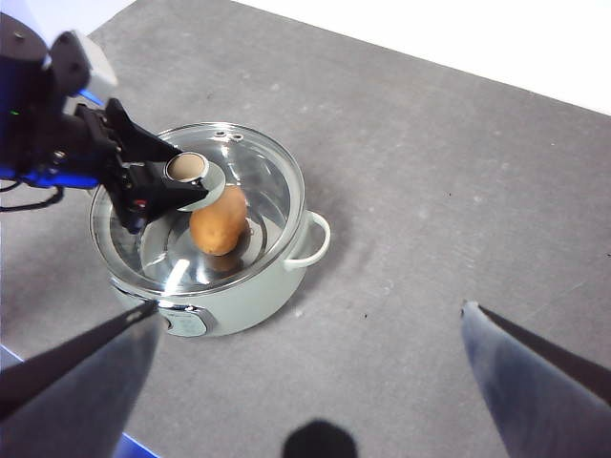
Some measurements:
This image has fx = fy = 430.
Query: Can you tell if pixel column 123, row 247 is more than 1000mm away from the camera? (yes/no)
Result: No.
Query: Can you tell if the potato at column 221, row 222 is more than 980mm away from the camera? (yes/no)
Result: No.
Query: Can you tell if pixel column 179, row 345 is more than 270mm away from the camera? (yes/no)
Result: Yes.
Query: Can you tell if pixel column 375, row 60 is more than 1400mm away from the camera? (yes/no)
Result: No.
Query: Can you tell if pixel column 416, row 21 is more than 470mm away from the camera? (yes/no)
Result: Yes.
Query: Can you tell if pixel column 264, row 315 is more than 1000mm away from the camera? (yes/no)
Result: No.
